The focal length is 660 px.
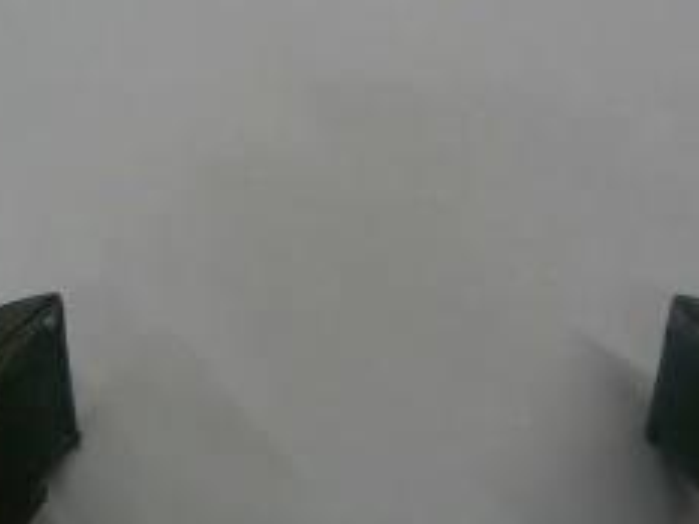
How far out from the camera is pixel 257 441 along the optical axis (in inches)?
3.92

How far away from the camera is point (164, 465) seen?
9.7 cm

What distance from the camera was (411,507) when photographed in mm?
96

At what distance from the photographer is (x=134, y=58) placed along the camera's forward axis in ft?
0.446

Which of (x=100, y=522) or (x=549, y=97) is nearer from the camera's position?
(x=100, y=522)

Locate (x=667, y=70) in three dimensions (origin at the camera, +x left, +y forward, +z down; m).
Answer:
(-0.065, 0.139, -0.039)

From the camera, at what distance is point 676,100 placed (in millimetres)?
136

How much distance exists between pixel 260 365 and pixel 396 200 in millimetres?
40

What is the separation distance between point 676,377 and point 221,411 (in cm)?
6.4

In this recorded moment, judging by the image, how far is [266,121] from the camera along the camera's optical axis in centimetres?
12.9

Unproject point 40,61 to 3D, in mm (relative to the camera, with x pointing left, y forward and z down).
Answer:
(65, 135, -42)

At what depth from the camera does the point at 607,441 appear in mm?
103

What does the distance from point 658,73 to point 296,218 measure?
0.081 m

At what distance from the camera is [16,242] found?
11.4cm

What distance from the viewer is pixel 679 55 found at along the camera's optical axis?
14.2 cm

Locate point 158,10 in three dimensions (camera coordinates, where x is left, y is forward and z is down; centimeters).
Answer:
(4.2, 14.3, -5.5)

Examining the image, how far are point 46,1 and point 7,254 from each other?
65 mm

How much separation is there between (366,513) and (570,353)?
42 mm

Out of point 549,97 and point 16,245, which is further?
point 549,97

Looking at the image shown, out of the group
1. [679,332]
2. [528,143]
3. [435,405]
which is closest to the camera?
[679,332]

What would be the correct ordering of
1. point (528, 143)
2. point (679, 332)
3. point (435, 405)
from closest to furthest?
point (679, 332) < point (435, 405) < point (528, 143)

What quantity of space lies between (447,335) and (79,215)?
6.9cm

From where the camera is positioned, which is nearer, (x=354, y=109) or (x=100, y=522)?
(x=100, y=522)
